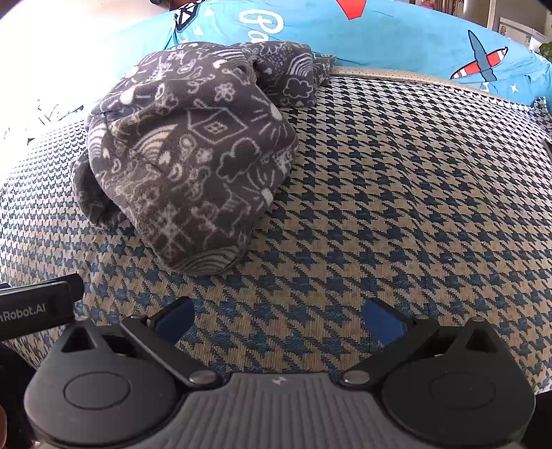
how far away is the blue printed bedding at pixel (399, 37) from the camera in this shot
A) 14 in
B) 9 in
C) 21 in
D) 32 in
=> A) 14 in
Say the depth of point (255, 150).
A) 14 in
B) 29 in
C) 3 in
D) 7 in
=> D) 7 in
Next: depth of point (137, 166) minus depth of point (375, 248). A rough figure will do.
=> -1 in.
